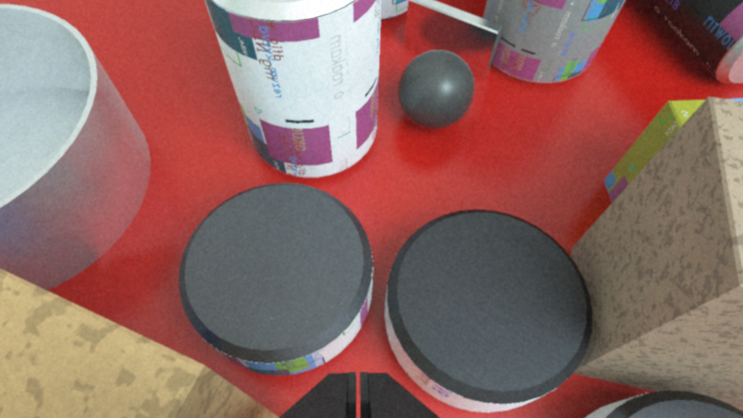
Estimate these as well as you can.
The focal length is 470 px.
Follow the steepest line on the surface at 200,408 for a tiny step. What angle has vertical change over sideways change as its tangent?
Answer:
Approx. 90 degrees.
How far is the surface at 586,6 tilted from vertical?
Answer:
Approx. 0 degrees.
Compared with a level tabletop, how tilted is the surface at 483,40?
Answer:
Approx. 90 degrees.
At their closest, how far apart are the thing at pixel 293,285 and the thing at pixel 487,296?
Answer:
Approx. 0.7 cm.
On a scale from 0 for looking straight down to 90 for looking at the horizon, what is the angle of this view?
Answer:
Approx. 30 degrees.
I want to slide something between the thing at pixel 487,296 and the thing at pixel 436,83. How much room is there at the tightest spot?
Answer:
Approx. 6.2 cm.
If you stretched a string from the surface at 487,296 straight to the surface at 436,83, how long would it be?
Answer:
Approx. 11.6 cm.
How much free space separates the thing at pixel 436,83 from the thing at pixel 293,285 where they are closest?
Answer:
Approx. 7.2 cm.
